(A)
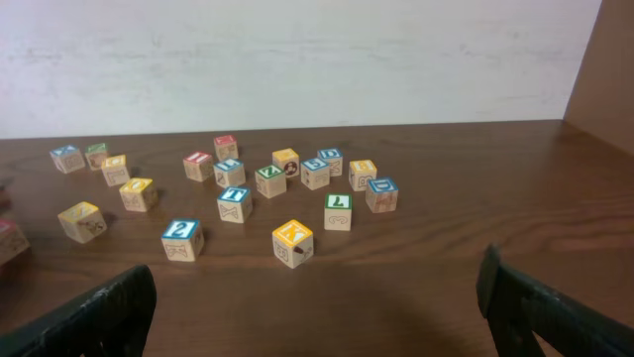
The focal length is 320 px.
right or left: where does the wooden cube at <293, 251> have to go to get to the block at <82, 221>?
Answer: left
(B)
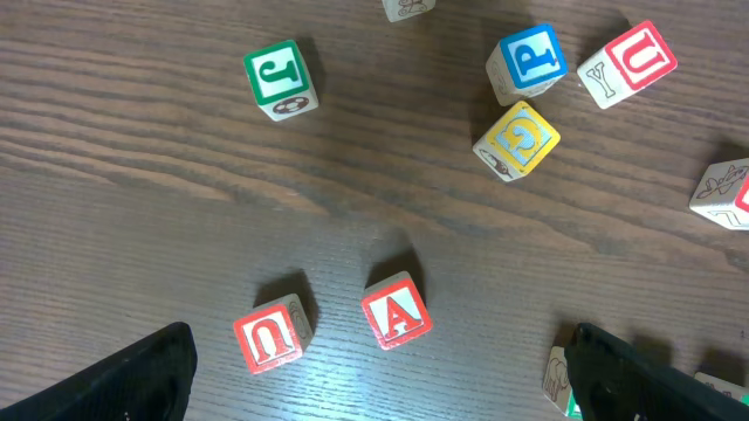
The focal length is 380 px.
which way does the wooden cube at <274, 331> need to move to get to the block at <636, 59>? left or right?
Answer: right
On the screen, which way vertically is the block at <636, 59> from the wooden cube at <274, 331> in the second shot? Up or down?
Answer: up
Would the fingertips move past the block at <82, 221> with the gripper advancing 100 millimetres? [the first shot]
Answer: no
